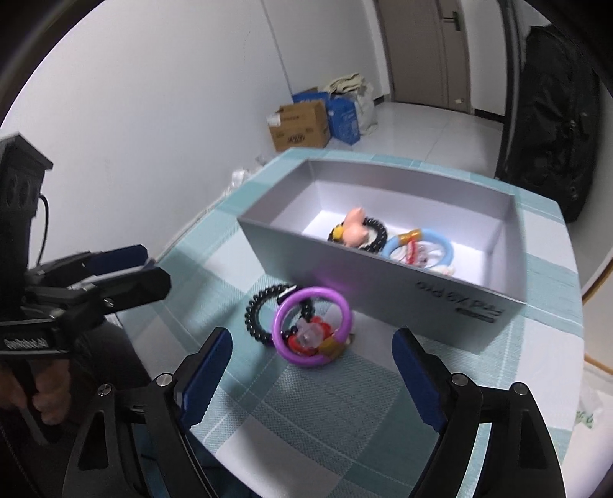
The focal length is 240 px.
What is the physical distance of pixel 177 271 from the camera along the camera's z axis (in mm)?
235

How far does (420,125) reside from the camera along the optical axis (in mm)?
1397

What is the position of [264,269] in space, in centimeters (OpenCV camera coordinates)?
(-4.1, 0.2, 19.7)

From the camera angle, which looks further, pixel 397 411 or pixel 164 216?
pixel 164 216

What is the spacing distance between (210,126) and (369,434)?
1144 millimetres

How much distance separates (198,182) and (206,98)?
0.399m

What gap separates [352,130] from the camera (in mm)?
1235

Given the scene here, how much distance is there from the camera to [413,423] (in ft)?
0.341

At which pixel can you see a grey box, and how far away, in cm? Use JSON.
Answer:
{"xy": [382, 276], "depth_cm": 11.7}

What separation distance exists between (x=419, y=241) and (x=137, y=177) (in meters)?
0.979

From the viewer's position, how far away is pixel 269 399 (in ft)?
0.433

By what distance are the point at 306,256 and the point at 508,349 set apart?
0.499 ft

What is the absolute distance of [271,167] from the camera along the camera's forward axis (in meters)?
0.347

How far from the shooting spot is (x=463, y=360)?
0.390ft

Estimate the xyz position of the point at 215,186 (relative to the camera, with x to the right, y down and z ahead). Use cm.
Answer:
(-46.0, -37.8, 100.6)

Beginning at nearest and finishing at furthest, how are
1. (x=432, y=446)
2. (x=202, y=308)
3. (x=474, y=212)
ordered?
(x=432, y=446)
(x=474, y=212)
(x=202, y=308)

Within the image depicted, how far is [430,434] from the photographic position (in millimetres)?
96

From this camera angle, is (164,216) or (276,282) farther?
(164,216)
